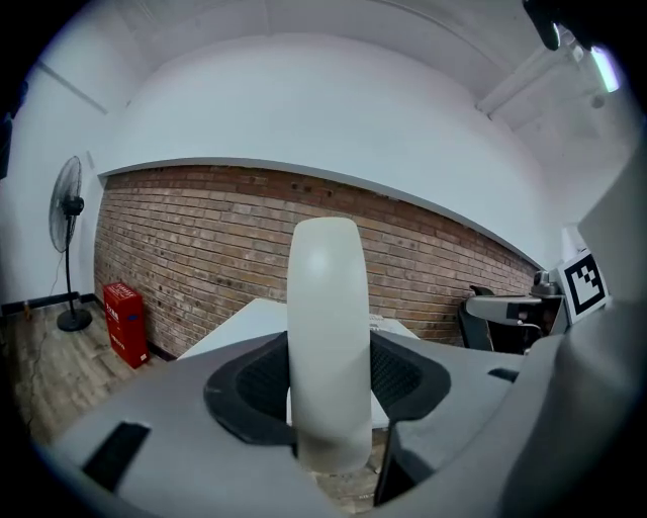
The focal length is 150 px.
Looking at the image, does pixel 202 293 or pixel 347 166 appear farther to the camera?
pixel 202 293

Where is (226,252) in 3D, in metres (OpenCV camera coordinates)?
(-0.546, -0.035, 0.758)

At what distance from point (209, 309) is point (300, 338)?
39.13 inches

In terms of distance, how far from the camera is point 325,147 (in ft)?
2.101

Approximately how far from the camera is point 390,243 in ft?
2.699

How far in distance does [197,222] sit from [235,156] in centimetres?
44.7

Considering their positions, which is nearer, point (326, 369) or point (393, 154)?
point (326, 369)

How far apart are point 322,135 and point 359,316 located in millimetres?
854

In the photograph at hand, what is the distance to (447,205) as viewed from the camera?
27.46 inches

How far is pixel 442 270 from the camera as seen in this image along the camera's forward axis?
854mm

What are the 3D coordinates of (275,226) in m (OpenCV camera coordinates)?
(-0.266, -0.173, 0.776)

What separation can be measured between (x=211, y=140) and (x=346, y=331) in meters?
1.077

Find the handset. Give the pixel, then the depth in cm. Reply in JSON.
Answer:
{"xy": [327, 344], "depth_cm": 7.1}

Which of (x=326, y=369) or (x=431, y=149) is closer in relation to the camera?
(x=326, y=369)

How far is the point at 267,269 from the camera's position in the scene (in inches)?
30.54

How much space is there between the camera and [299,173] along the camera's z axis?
72.5cm

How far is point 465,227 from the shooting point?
0.868 metres

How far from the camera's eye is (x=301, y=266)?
91 millimetres
